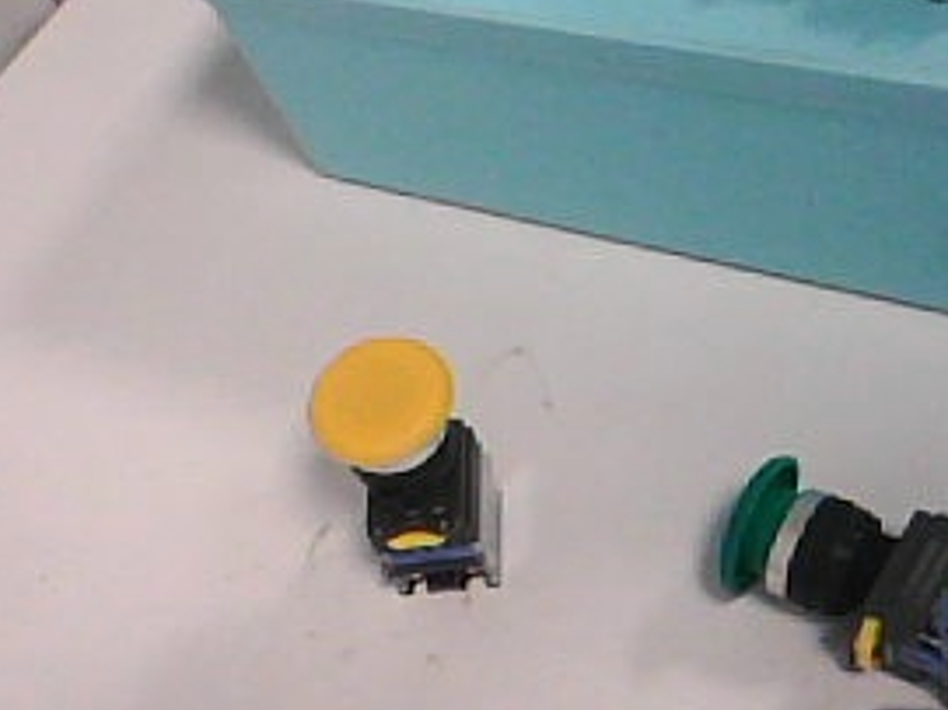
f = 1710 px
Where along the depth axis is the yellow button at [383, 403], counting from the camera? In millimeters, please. The distance between the lens and the yellow button at [383, 403] is 418 millimeters.
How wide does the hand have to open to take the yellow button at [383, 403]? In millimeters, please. Measured across, the yellow button at [383, 403] comes to 36 millimeters.
